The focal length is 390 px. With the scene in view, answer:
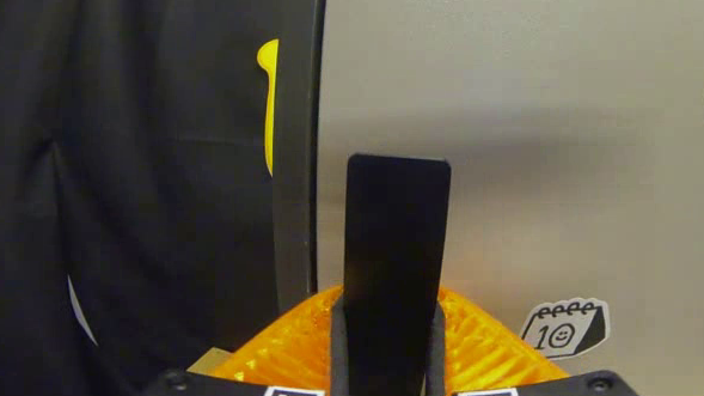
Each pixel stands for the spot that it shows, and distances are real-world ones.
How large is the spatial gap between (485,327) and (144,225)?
0.695m

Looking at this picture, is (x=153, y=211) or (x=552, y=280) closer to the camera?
(x=552, y=280)

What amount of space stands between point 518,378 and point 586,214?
71mm

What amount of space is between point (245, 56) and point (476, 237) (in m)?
0.540

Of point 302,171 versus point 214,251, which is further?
point 214,251

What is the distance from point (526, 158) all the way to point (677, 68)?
0.073 m

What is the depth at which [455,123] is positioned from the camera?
0.120m

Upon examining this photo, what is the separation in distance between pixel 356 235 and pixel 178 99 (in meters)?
0.582

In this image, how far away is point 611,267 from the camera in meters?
0.120

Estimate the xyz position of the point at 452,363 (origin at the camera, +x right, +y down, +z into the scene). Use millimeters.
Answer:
(25, 53, 93)

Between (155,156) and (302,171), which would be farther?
(155,156)

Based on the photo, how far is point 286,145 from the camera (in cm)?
13.6

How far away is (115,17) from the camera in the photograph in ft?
1.786

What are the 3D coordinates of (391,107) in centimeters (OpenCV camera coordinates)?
(1.3, -3.5, 12.4)

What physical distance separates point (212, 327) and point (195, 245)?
20.9 cm

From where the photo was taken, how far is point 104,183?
0.629m

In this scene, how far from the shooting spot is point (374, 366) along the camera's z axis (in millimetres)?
124

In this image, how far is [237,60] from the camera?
1.807 ft

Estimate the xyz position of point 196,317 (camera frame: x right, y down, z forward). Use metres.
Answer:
(-0.317, 0.290, 0.704)

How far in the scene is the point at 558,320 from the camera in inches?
5.13

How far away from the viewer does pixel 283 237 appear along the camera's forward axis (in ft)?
0.476
